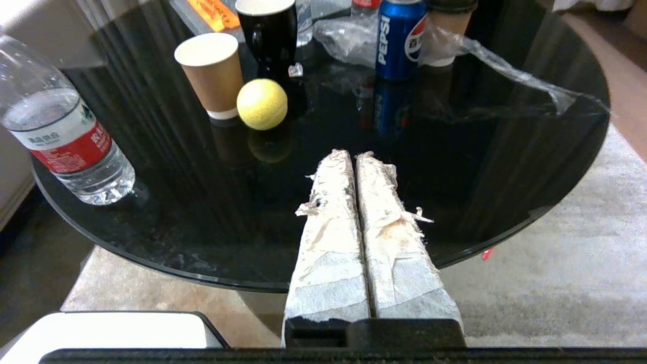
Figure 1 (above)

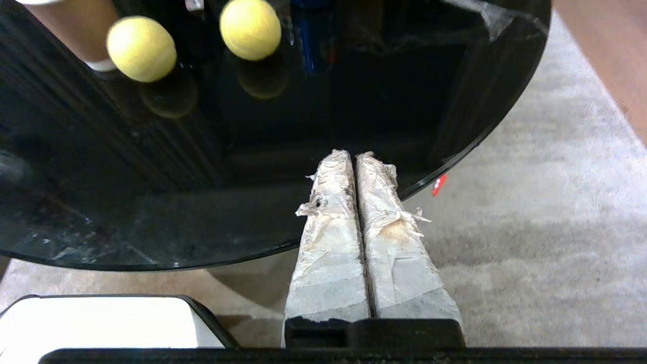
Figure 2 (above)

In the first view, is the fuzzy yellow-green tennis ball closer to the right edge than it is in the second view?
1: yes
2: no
1: yes
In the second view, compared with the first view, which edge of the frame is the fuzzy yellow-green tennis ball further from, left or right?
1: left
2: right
2: right
